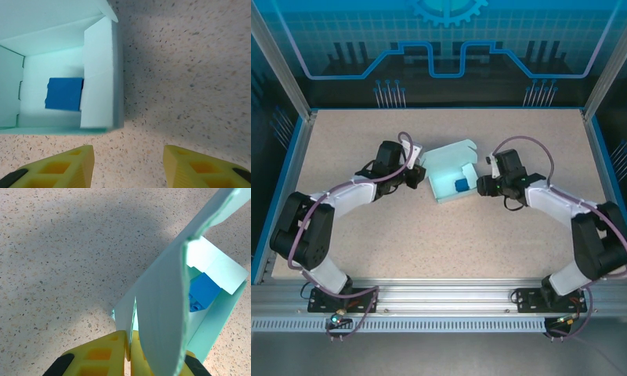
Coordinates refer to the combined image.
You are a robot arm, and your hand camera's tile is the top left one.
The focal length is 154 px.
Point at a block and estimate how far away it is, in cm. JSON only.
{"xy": [63, 94], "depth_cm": 14.5}
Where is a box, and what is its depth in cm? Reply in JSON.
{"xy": [102, 74], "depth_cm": 13.0}
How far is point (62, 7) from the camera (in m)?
0.13
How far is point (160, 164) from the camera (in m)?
0.16
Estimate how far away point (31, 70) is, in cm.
20.7
